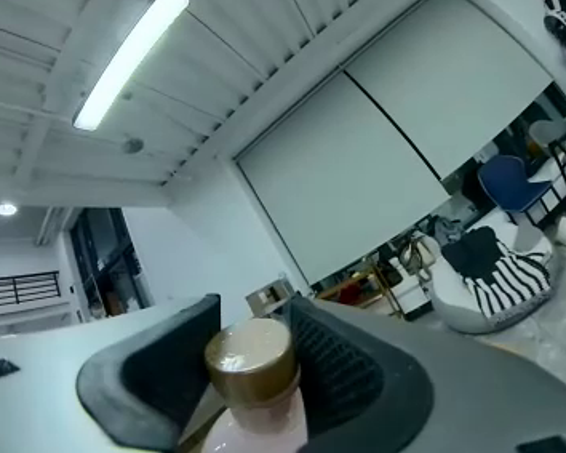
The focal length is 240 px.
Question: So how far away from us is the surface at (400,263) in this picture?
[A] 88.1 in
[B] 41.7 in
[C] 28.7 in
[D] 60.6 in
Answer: A

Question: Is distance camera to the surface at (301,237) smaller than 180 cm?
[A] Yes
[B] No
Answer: B

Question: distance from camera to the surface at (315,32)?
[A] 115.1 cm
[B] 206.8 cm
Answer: B

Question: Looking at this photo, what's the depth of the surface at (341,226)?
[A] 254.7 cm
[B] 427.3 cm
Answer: A

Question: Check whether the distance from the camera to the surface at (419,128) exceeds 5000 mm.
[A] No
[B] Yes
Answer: A

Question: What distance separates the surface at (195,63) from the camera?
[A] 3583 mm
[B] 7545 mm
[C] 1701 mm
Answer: C

